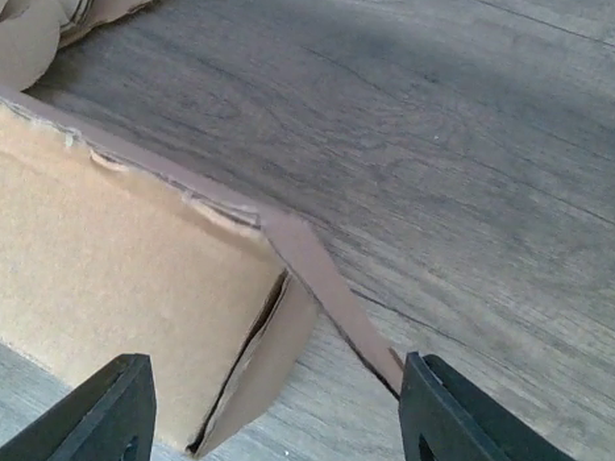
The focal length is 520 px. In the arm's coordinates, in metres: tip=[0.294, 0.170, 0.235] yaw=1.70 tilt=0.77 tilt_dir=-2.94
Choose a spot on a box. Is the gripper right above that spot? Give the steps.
Box: at (46, 225)
Where the gripper would land: (303, 378)
Offset right in the image ≈ -0.072 m
Offset up in the image ≈ 0.044 m
Image right, in the arm's axes = (cos(yaw), sin(yaw)) = (cos(1.70), sin(1.70)) = (-0.129, 0.992)
Image up, in the arm's axes = (-sin(yaw), cos(yaw)) = (-0.992, -0.129)
Move = offset right · image right + offset up · image up = -0.072 · (-0.129, 0.992) + 0.044 · (-0.992, -0.129) = (-0.034, -0.077) m
Goal = tip + move = (0.294, 0.170) + (-0.034, -0.077) = (0.260, 0.093) m
Length of the move = √((-0.034)² + (-0.077)²) = 0.084 m
Lined up (within 0.02 m)? 0.084 ≥ 0.02, so no
